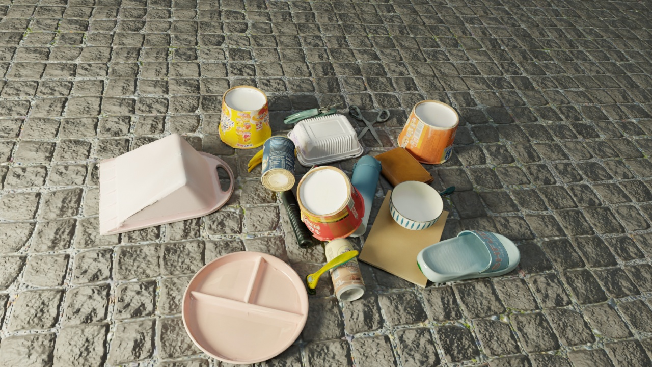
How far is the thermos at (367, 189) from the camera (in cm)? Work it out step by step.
Edge pixels: (370, 155), (351, 236)
Real size across the view ≈ 19.2 cm
Size in the image = √((370 - 351)² + (236 - 155)²) = 83 px
Focal length ≈ 470 px
Distance = focal length · real size / size in the image = 470 · 19.2 / 83 = 108.7 cm
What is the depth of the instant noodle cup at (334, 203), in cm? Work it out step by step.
Edge pixels: (330, 166), (330, 240)
Real size across the view ≈ 15.1 cm
Size in the image = 240 - 166 = 74 px
Distance = focal length · real size / size in the image = 470 · 15.1 / 74 = 95.9 cm
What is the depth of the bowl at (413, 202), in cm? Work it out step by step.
Edge pixels: (389, 205), (443, 205)
Real size across the view ≈ 12.0 cm
Size in the image = 443 - 389 = 54 px
Distance = focal length · real size / size in the image = 470 · 12.0 / 54 = 104.4 cm
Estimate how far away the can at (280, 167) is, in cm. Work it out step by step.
Edge pixels: (278, 135), (277, 191)
Real size across the view ≈ 12.7 cm
Size in the image = √((278 - 277)² + (191 - 135)²) = 56 px
Distance = focal length · real size / size in the image = 470 · 12.7 / 56 = 106.6 cm
